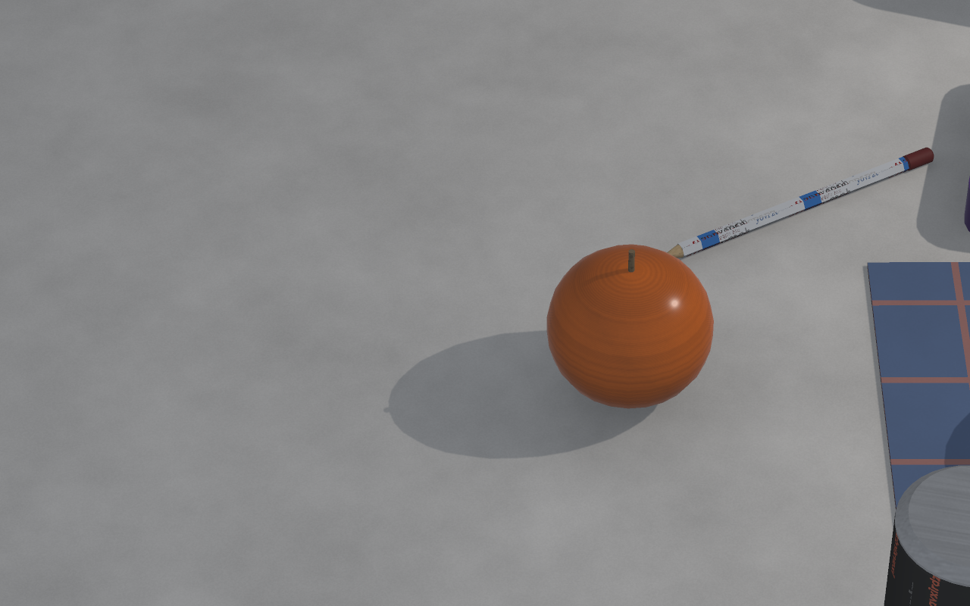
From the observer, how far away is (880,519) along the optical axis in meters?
1.103

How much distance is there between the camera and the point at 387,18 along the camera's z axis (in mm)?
1337

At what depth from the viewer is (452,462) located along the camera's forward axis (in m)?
1.129

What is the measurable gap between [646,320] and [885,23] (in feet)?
0.948

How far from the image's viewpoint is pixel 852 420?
3.746 ft

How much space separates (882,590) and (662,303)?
140 millimetres

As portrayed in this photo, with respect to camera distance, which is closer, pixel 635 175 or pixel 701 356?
pixel 701 356

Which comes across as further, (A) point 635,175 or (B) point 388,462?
(A) point 635,175

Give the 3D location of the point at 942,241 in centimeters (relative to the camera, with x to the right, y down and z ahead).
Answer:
(19.7, -2.7, 121.8)

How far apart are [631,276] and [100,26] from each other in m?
0.348

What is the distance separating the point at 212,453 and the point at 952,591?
0.344 meters

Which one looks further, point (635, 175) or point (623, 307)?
point (635, 175)

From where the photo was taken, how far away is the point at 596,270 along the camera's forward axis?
112.1 centimetres

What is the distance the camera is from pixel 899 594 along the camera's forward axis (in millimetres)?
935

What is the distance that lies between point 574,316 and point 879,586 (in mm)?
159

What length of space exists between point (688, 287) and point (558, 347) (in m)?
0.057

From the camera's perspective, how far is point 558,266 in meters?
1.211

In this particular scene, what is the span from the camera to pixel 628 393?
1.118 m

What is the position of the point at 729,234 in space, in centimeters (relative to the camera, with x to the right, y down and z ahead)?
(10.5, -2.9, 121.6)

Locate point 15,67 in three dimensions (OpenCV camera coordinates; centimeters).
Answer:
(-21.8, -10.9, 131.6)

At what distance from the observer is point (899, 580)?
932 millimetres
